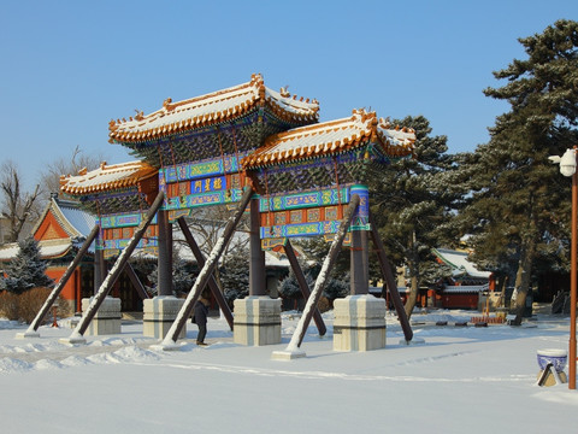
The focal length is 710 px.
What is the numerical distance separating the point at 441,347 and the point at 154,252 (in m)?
8.32

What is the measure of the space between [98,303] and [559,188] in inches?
708

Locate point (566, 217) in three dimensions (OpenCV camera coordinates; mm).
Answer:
(10410, 23, 26420)

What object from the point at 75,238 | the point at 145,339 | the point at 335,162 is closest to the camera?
the point at 335,162

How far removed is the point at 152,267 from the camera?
126ft

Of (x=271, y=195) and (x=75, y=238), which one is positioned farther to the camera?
(x=75, y=238)

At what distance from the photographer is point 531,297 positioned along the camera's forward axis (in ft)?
126

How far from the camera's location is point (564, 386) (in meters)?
9.71

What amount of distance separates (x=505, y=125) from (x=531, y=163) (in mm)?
2248

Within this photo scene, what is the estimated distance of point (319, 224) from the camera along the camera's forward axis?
644 inches

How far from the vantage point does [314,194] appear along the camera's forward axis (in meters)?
16.5

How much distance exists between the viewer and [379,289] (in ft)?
162

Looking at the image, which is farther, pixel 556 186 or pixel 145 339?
pixel 556 186

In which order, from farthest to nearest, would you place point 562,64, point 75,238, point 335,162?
point 75,238, point 562,64, point 335,162

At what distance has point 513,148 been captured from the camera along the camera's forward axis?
89.7ft

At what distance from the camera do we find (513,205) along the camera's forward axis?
89.5 feet

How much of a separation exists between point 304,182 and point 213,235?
1913 centimetres

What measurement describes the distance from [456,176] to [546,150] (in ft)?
12.1

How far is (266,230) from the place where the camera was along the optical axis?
17.3 meters

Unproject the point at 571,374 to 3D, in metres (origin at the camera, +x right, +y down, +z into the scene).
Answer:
(3.77, 2.10, 9.41)

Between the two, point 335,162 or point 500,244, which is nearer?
point 335,162

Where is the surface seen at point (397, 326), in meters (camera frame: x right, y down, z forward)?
(4.29, 4.29, 27.94)

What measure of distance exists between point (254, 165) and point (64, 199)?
98.1 ft
